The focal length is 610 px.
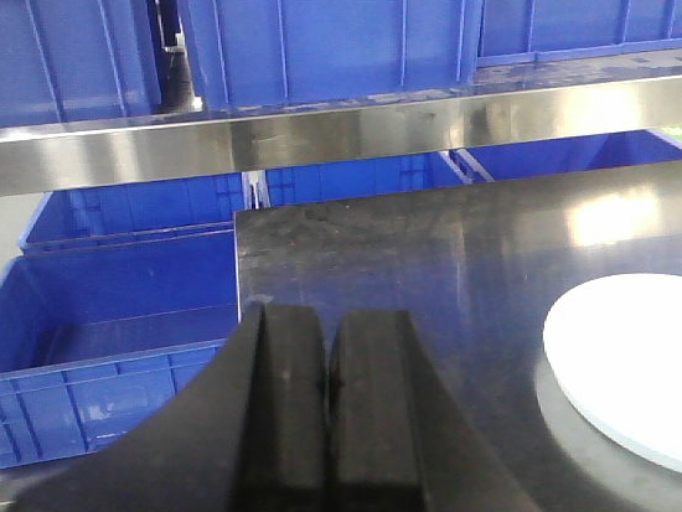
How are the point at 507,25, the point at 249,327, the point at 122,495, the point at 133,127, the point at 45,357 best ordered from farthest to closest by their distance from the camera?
the point at 45,357 → the point at 507,25 → the point at 133,127 → the point at 249,327 → the point at 122,495

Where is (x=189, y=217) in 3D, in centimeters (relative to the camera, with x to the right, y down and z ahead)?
(-38.6, -9.7, 152.6)

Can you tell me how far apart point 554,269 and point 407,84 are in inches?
10.76

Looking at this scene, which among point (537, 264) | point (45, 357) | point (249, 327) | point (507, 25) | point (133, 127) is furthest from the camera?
point (45, 357)

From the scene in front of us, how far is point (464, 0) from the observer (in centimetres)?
65.0

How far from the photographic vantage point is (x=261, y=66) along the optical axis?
2.115 ft

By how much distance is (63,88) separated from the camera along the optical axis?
1.991 feet

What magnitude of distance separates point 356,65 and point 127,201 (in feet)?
3.237

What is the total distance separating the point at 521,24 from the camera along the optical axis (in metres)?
0.780

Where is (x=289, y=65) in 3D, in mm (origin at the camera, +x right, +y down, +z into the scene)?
(-56, -208, 650)

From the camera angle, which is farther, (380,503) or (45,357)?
(45,357)

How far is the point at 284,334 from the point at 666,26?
903 mm

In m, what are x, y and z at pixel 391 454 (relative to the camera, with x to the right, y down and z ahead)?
(0.006, 0.025, 0.078)

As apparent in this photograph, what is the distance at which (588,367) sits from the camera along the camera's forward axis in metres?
0.437

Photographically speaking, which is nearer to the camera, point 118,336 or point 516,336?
point 516,336

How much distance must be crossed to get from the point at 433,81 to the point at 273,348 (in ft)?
2.087

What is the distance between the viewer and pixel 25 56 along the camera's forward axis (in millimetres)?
585

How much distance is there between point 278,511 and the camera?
0.252 ft

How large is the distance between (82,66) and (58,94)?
0.040m

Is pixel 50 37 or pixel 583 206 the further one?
pixel 583 206

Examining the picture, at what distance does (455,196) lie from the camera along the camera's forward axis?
2.187 feet

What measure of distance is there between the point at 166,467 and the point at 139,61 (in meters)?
0.613

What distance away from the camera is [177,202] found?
1.510 metres
